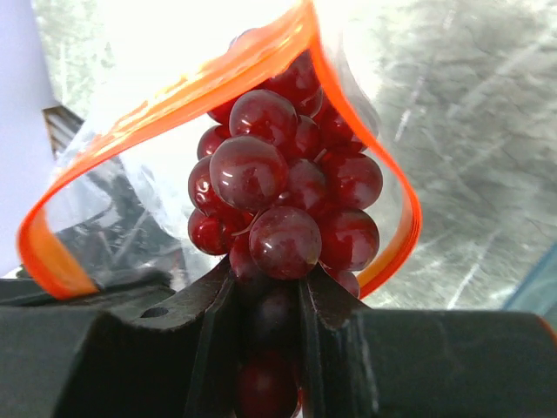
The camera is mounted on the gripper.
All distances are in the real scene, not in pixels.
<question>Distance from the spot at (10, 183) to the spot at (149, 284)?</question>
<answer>59.0 cm</answer>
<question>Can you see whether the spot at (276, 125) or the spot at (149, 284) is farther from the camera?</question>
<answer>the spot at (149, 284)</answer>
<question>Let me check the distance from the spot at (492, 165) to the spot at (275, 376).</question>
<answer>16.3 cm</answer>
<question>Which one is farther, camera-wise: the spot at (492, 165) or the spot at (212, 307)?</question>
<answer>the spot at (492, 165)</answer>
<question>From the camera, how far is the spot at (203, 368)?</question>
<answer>6.7 cm</answer>
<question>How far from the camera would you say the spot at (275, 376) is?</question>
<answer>9.8 cm</answer>
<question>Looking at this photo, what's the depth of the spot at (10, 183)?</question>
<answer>56.3 cm</answer>
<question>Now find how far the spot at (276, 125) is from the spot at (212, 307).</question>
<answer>5.9 cm</answer>
